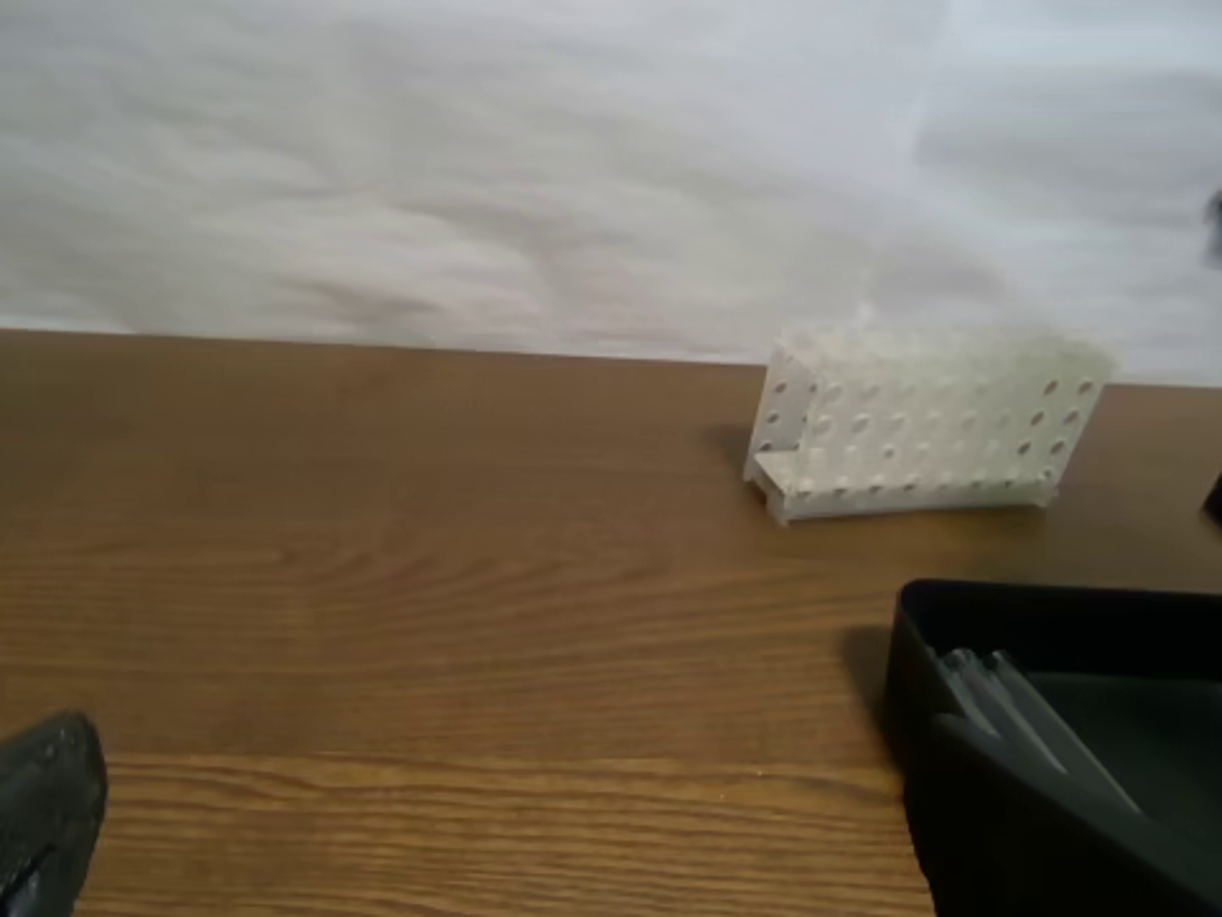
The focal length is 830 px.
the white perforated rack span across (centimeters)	10.0
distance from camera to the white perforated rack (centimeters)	44.0
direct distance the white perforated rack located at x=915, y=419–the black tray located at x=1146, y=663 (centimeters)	15.2
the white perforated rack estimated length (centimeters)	17.9
